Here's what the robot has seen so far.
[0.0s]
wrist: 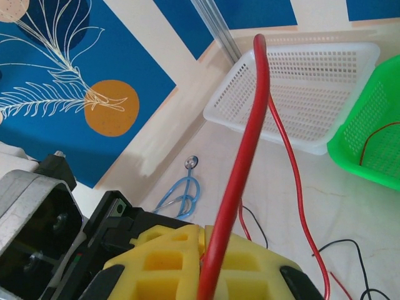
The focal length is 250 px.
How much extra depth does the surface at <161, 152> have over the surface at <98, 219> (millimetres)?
680 millimeters
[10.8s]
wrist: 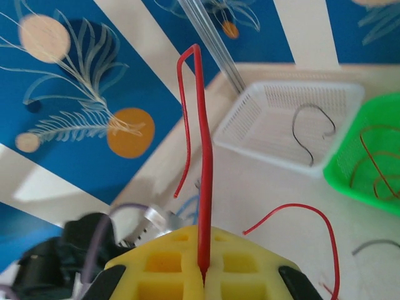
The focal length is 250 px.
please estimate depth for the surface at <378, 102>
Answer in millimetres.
543 millimeters
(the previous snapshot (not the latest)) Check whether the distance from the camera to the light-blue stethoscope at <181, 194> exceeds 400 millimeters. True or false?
True
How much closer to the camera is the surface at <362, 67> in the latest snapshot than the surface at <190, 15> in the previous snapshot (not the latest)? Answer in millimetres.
151 millimeters
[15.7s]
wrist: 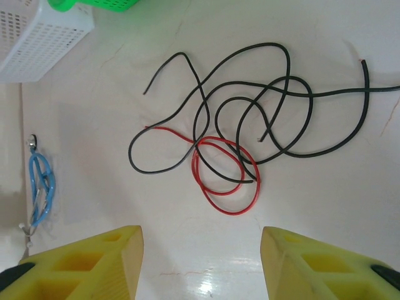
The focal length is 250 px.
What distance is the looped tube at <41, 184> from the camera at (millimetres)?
580 millimeters
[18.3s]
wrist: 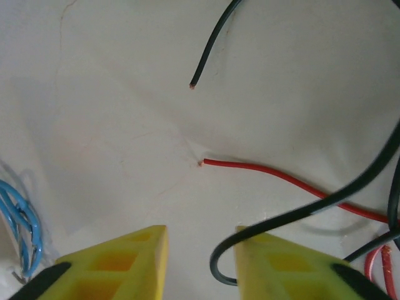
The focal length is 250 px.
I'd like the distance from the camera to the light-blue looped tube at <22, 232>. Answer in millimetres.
414 millimeters
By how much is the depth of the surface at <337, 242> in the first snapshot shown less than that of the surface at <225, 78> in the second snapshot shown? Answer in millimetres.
515 millimeters
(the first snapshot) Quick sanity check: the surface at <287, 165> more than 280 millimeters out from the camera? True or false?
True
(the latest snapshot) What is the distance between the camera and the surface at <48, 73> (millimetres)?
236 millimeters
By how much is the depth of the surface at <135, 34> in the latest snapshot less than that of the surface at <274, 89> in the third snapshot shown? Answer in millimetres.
79 millimeters
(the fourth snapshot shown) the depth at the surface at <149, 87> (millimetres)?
170 millimeters
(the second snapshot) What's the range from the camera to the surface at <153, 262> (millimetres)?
72 millimeters
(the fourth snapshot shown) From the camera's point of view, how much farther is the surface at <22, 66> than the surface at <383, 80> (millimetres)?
165 millimeters
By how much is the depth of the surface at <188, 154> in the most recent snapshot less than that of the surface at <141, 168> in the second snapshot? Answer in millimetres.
665 millimeters
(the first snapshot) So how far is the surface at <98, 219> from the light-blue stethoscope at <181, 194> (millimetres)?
537 millimeters
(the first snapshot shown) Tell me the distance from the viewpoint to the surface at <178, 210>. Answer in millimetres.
667 millimeters
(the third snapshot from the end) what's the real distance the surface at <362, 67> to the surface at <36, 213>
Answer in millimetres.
926 millimeters
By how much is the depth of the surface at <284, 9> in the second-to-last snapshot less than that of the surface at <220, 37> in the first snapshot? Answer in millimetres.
577 millimeters
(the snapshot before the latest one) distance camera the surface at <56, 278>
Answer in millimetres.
59 millimeters
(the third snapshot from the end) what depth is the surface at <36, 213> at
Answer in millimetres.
667 millimeters
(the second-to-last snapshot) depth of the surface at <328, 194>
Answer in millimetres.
214 millimeters
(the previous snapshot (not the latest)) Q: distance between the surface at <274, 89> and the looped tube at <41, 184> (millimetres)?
582 millimeters
